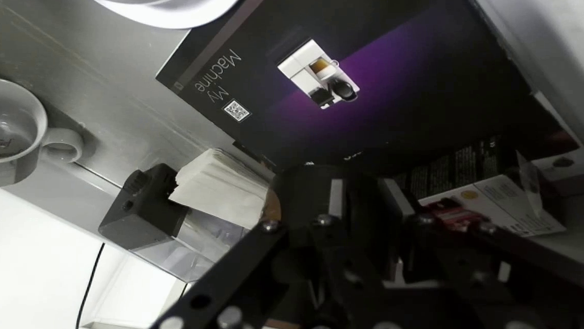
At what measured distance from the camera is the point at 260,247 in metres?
0.114

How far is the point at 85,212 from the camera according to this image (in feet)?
1.574

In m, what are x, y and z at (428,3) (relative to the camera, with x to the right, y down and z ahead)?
(0.066, -0.078, 0.169)

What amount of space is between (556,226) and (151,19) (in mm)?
298

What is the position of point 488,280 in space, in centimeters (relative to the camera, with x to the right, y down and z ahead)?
(4.9, 2.9, 8.8)

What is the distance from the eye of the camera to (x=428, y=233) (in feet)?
0.388

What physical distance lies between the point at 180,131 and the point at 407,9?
0.235m

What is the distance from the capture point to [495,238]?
0.381 ft

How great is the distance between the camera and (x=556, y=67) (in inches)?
4.46

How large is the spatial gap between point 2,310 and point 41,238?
0.184 m

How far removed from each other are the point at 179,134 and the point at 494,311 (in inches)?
12.31

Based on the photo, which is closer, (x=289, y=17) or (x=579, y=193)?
(x=289, y=17)

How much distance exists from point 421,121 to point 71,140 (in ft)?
1.191

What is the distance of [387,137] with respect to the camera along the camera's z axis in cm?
25.2

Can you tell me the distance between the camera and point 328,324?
0.260ft

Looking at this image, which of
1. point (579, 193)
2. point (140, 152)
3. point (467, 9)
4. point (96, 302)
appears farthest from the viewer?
point (96, 302)

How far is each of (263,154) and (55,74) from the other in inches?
8.09

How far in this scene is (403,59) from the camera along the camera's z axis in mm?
198

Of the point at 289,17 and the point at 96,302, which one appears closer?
the point at 289,17

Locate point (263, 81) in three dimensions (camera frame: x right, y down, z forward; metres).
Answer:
(-0.020, -0.058, 0.245)

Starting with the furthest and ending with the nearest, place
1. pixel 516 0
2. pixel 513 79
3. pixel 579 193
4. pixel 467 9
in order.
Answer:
1. pixel 579 193
2. pixel 513 79
3. pixel 467 9
4. pixel 516 0

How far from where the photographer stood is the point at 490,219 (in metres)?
0.244
